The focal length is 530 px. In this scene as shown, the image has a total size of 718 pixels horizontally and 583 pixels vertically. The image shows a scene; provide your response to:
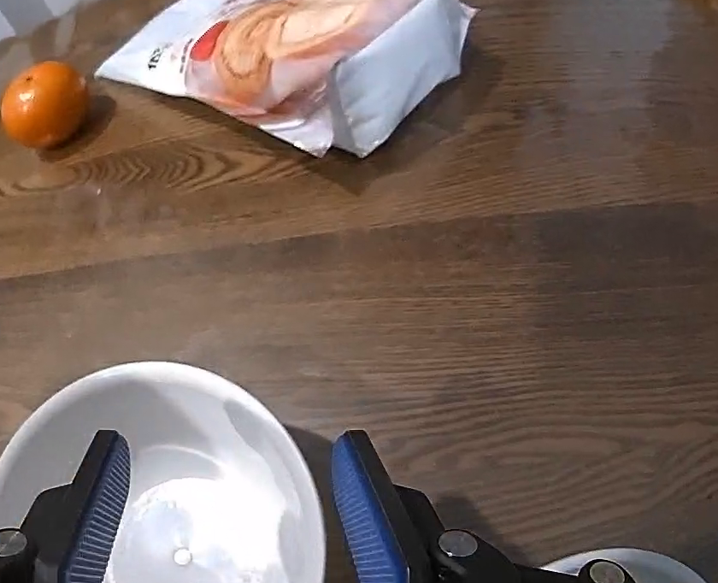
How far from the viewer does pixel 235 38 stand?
234 mm

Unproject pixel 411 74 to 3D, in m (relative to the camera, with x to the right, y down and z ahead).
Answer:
(0.027, -0.096, 0.223)

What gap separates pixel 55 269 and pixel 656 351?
0.280m

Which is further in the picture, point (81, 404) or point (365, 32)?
point (365, 32)

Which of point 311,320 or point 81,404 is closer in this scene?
point 81,404

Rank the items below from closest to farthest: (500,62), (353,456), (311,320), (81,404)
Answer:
1. (353,456)
2. (81,404)
3. (311,320)
4. (500,62)

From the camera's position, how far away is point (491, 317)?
197 millimetres

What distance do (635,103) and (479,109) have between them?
0.301 feet

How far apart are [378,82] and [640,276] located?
0.443ft

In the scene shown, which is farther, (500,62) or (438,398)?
(500,62)

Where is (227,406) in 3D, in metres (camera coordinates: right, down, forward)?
(-0.035, 0.032, 0.138)

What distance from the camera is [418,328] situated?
0.199m

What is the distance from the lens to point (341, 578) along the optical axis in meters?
0.156

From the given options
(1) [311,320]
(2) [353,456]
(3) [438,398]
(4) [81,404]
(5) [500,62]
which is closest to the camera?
(2) [353,456]

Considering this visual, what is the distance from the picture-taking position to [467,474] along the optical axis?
170 mm

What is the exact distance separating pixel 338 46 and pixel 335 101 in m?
0.023

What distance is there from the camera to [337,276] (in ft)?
0.704

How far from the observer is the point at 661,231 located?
20.7 centimetres

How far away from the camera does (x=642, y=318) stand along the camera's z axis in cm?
18.9

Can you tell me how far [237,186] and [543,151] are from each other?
149 mm

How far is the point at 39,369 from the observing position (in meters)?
0.209

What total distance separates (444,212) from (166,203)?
13.6 cm

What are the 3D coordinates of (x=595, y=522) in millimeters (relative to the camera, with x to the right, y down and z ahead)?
(85, 75, 155)
